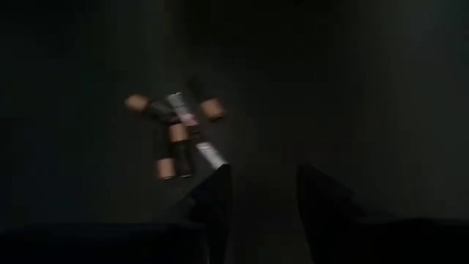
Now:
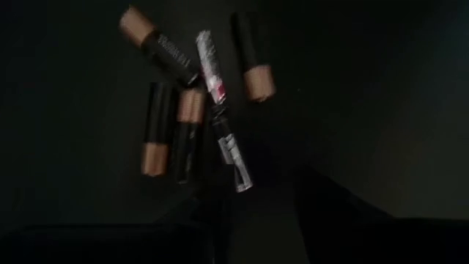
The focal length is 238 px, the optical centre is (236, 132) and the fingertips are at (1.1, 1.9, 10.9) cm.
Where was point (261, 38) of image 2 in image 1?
[207, 86]
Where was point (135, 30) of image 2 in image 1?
[136, 104]
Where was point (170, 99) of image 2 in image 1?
[165, 133]
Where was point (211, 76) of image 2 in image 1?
[185, 114]
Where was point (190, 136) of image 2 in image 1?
[181, 148]
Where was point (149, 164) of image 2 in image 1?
[162, 171]
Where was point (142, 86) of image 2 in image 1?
[147, 133]
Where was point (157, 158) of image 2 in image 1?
[167, 166]
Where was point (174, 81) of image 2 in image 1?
[164, 123]
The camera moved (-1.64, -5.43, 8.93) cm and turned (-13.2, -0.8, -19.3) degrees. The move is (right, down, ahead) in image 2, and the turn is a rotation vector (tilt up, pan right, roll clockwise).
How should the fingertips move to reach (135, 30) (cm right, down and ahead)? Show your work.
Same point in image 1: (136, 104)
Lens distortion: small
Corrected for the turn = (136, 104) rotated by (13.2, 0.8, 19.3) degrees = (158, 13)
Disparity in x = 158 - 135 = 23 px
Pixels from centre = 158 - 236 = -78 px
Depth = (focal length · move right - pixels from centre · move ahead) / disparity = (238 · (-1.64) - (-78) · 8.93) / 23 = (-390.32 - (-696.54)) / 23 = 306.22 / 23 = 13.3 cm
Right of the camera = (x - centre x) · depth / focal length = (135 - 236) · 13.3 / 238 = -5.6 cm
Down from the camera = (y - centre y) · depth / focal length = (30 - 132) · 13.3 / 238 = -5.7 cm
From the fingertips = (right, down, depth) - fingertips = (-5.6, -5.7, 13.3) - (1.1, 1.9, 10.9) = (-6.7, -7.6, 2.4) cm
Between the fingers? no
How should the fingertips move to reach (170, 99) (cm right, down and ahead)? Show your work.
Same point in image 1: (165, 133)
Lens distortion: small
Corrected for the turn = (165, 133) rotated by (13.2, 0.8, 19.3) degrees = (179, 54)
Disparity in y = 54 - 99 = -45 px
Pixels from centre = 54 - 132 = -78 px
Depth = (focal length · move down - pixels from centre · move ahead) / disparity = (238 · (-5.43) - (-78) · 8.93) / (-45) = (-1292.34 - (-696.54)) / (-45) = -595.8 / (-45) = 13.2 cm
Right of the camera = (x - centre x) · depth / focal length = (170 - 236) · 13.2 / 238 = -3.7 cm
Down from the camera = (y - centre y) · depth / focal length = (99 - 132) · 13.2 / 238 = -1.8 cm
From the fingertips = (right, down, depth) - fingertips = (-3.7, -1.8, 13.2) - (1.1, 1.9, 10.9) = (-4.8, -3.7, 2.3) cm
Between the fingers? no
